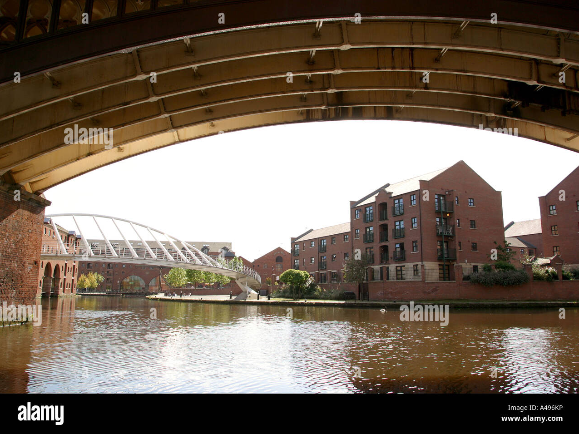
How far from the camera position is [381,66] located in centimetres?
1043

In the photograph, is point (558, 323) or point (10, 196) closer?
point (10, 196)

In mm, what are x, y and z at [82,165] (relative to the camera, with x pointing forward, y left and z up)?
(14952, 7700, 1919)

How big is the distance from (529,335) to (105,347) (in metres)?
15.0

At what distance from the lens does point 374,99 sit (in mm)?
12402

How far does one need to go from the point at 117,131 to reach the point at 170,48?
174 inches

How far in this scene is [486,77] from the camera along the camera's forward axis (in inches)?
441

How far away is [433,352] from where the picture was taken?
11.5m

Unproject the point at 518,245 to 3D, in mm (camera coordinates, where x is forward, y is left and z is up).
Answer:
(54755, -31310, -3950)

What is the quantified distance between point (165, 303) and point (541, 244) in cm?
5010

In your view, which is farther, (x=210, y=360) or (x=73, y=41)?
(x=210, y=360)

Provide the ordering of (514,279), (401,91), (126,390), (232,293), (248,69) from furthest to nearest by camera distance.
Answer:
(232,293) > (514,279) > (401,91) > (248,69) > (126,390)

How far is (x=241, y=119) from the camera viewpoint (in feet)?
44.7

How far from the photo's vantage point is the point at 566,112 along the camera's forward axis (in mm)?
11330

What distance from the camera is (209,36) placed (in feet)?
31.3

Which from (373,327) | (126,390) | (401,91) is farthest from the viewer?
(373,327)

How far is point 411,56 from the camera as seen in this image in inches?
412

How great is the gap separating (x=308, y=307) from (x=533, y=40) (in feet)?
85.7

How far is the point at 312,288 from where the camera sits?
4209 cm

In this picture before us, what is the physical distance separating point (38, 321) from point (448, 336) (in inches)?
722

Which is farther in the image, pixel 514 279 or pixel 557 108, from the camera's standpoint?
pixel 514 279

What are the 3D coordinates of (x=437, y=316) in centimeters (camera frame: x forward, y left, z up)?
(2356, -869, -584)

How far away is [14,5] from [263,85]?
6.24 metres
